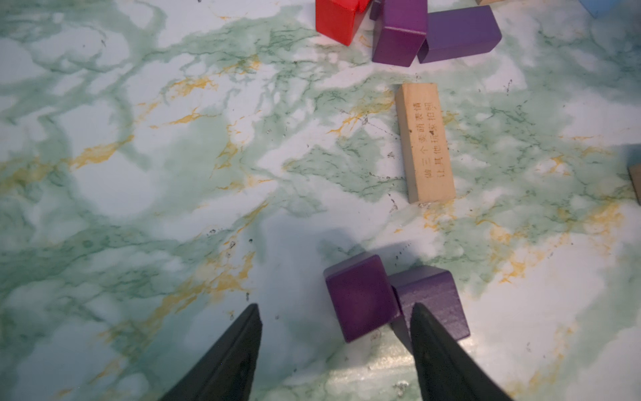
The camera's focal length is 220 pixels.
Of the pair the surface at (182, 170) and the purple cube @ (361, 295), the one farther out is the surface at (182, 170).
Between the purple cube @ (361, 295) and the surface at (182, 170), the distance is 129 millimeters.
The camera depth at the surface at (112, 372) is 122 millimeters.
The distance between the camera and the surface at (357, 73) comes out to 166 millimeters.
